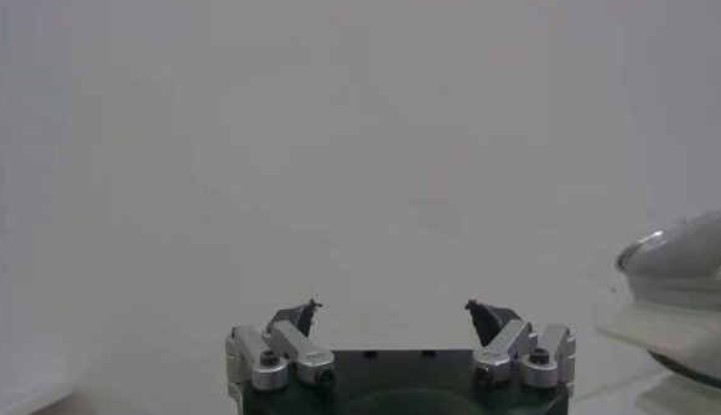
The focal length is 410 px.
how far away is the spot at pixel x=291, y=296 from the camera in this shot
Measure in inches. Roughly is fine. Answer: Its depth is about 22 in.
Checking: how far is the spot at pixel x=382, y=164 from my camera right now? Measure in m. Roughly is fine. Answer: Depth: 0.55 m.
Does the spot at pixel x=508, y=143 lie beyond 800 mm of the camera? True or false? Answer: false
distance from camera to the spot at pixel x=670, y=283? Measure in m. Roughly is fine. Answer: It's 0.27 m away.
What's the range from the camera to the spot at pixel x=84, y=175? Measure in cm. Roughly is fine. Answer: The depth is 54 cm.
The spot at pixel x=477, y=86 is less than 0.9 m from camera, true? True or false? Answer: true
